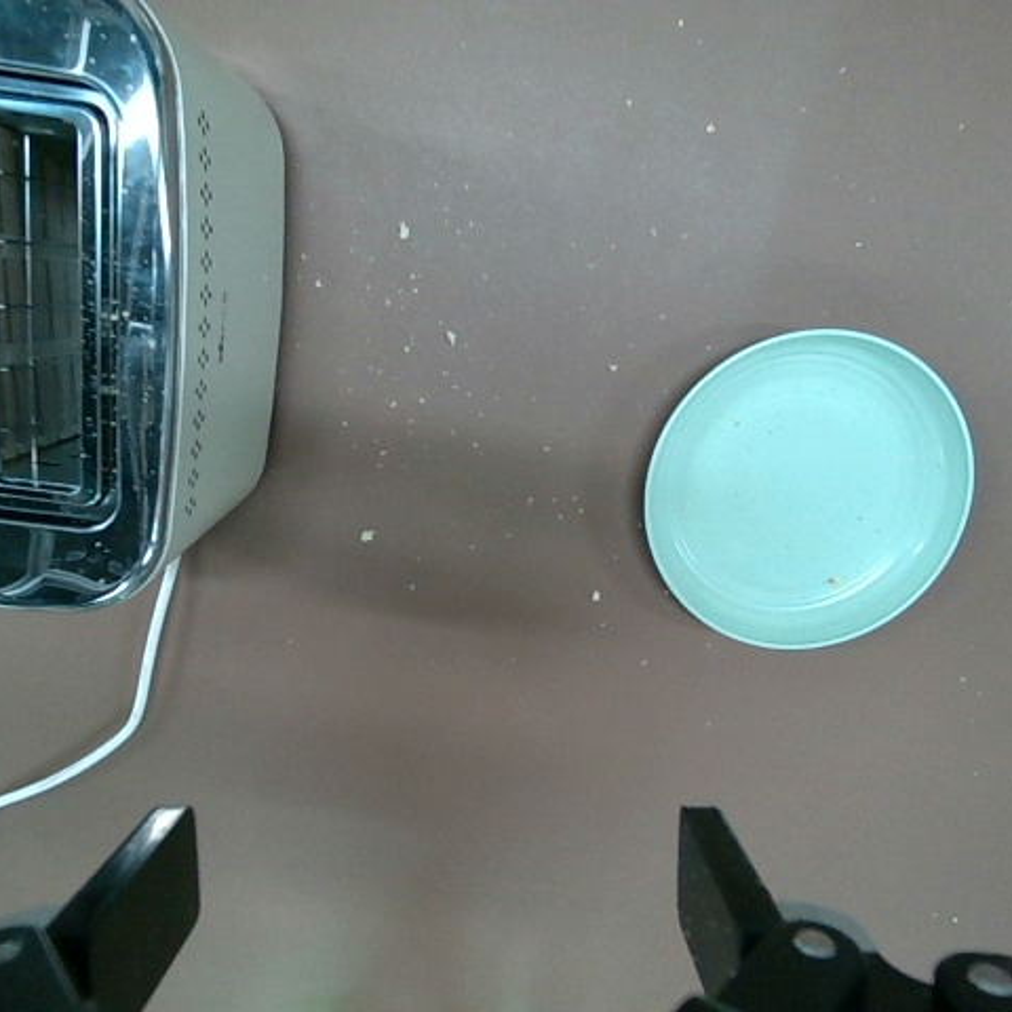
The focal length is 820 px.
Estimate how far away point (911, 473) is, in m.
0.500
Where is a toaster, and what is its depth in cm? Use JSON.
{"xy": [108, 167], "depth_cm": 28.8}
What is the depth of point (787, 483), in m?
0.505
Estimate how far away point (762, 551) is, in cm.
51.7
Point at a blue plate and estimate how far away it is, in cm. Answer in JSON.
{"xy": [810, 485], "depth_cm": 50.5}
